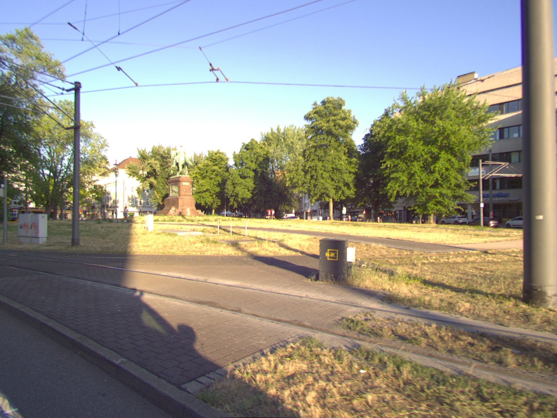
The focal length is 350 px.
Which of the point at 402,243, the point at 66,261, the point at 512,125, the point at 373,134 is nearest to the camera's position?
the point at 66,261

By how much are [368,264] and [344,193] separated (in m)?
39.9

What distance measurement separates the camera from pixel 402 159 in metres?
41.6

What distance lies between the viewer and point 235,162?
65.0 meters

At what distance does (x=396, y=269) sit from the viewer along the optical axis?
9202 mm

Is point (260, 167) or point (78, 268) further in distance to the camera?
point (260, 167)

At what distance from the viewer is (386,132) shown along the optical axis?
131 feet

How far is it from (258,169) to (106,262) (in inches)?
2112

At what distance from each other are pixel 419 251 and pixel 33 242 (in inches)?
677

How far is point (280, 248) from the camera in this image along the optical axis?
47.7 ft

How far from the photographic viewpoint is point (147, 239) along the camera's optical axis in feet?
58.6

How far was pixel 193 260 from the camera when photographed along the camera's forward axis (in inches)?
442

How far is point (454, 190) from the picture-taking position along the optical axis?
41247 mm

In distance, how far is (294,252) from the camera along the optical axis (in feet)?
44.5

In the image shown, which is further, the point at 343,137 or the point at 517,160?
the point at 517,160

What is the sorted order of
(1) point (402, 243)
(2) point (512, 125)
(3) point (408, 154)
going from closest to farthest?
(1) point (402, 243)
(3) point (408, 154)
(2) point (512, 125)

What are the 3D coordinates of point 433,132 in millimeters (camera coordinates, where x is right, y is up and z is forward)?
(17513, 8403, 40358)

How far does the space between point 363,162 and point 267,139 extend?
31663mm

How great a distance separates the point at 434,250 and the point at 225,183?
61.7 metres

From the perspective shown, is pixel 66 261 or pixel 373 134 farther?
pixel 373 134

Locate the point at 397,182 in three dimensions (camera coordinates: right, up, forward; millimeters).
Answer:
(13409, 2944, 40089)

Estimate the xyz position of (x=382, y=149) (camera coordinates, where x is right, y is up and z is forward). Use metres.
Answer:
(14.17, 7.89, 48.42)

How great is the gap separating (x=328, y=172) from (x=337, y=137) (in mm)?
4496
